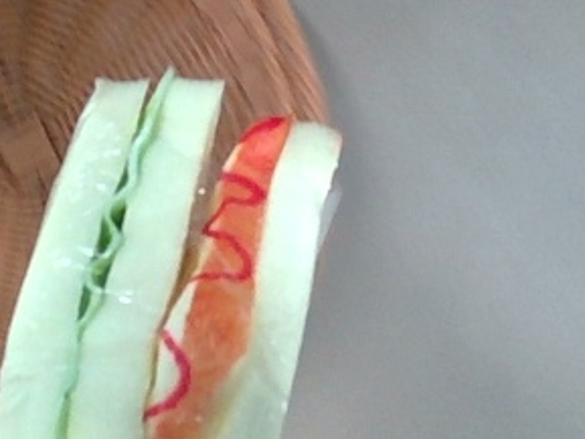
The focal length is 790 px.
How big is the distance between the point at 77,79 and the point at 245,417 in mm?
282

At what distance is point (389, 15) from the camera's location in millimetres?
365

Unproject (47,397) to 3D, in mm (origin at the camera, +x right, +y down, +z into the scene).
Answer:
(-37, 27, 116)

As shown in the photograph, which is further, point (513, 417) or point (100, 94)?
point (513, 417)

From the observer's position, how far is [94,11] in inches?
14.11

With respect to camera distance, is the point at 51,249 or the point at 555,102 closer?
the point at 51,249

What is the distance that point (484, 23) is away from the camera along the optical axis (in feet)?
1.198

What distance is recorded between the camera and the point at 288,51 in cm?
32.0

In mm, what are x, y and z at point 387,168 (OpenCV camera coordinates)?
(45, -25, 385)

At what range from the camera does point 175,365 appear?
0.118 meters

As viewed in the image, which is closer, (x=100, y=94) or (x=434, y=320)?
(x=100, y=94)

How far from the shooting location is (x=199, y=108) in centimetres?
14.1

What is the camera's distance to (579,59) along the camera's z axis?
36.8cm

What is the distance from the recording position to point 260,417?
0.121m

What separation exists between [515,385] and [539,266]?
0.064 m

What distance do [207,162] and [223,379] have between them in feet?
0.130

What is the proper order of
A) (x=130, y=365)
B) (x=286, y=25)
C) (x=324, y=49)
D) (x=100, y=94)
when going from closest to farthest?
(x=130, y=365) < (x=100, y=94) < (x=286, y=25) < (x=324, y=49)

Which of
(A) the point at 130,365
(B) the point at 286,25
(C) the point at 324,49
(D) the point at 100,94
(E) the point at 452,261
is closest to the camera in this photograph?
(A) the point at 130,365

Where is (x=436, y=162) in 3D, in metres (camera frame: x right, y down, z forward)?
(0.068, -0.028, 0.383)

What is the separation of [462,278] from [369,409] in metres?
0.085

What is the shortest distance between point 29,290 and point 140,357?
2.3 centimetres

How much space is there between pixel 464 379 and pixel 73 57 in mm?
252

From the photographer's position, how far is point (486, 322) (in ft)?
1.322
